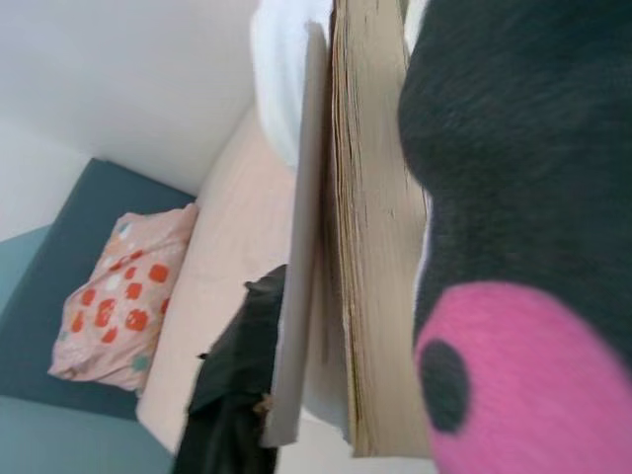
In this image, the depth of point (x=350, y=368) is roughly 3.1 inches.
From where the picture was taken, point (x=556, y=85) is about 2.5 inches away.
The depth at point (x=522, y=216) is 2.6 inches.
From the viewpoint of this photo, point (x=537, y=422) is 2.4 inches away.
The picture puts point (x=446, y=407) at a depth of 2.7 inches.
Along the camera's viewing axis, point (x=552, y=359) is 2.4 inches out.
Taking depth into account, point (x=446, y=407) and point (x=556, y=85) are 2.2 inches apart.
